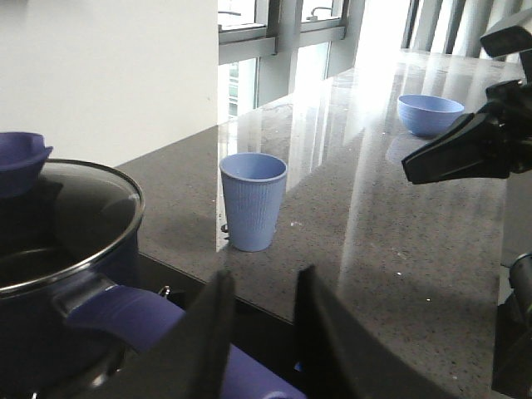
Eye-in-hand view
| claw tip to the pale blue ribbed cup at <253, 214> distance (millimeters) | 369 |
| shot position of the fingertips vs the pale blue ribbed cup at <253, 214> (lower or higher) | lower |
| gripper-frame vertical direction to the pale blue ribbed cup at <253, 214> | down |
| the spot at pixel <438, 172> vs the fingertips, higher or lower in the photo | higher |
